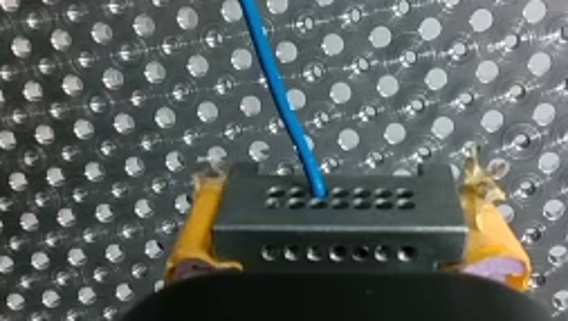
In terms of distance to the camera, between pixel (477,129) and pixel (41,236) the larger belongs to pixel (41,236).
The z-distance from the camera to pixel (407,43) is 271 mm.
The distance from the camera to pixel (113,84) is 308 mm.
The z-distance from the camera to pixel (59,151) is 324 mm.
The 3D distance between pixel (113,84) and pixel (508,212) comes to 182 mm.
